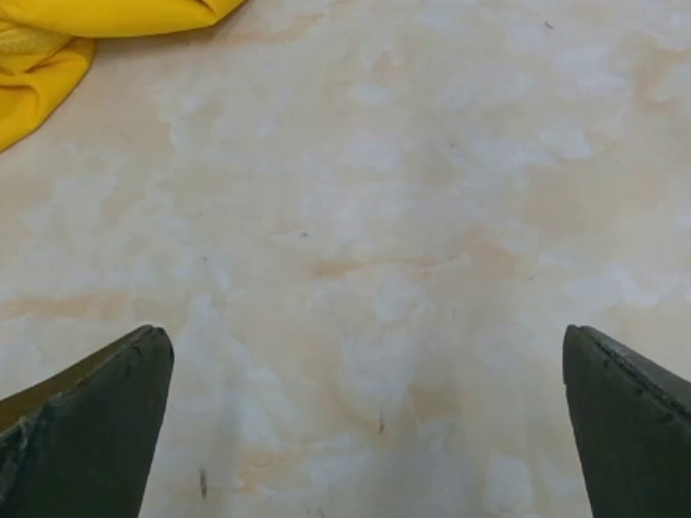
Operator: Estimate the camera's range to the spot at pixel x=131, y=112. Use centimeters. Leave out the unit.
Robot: 29.7
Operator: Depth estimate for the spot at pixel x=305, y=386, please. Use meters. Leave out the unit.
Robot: 0.218
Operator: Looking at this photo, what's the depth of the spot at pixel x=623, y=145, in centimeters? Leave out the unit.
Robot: 25.2
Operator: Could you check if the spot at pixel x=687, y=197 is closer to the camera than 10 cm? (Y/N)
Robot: N
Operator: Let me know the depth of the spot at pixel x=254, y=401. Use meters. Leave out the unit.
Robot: 0.218
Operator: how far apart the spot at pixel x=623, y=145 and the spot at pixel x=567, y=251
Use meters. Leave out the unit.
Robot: 0.053
